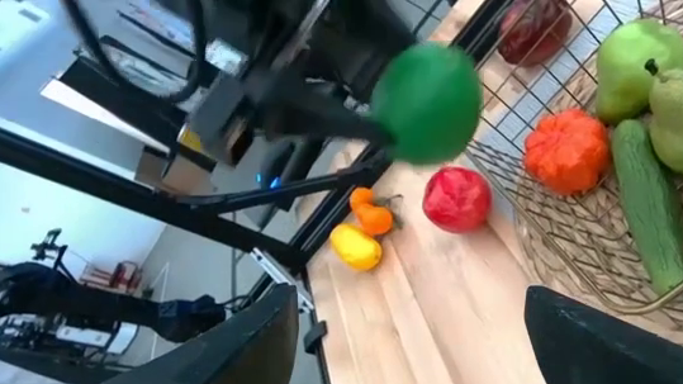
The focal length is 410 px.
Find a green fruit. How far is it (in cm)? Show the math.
Position in the image: (426, 96)
Opposite edges: (415, 164), (436, 43)
Apparent span = √((436 − 415)² + (164 − 43)²) = 123 px
Physical span ≈ 6.8 cm
Depth = focal length × physical span ÷ apparent span = 410 × 6.8 ÷ 123 = 22.7 cm
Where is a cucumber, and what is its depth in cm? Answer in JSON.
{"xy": [649, 194], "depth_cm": 32.4}
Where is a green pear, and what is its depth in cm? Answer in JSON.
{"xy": [643, 39], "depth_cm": 34.5}
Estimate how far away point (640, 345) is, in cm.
7.1
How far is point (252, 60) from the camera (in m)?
0.229
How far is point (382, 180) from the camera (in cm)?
71.2
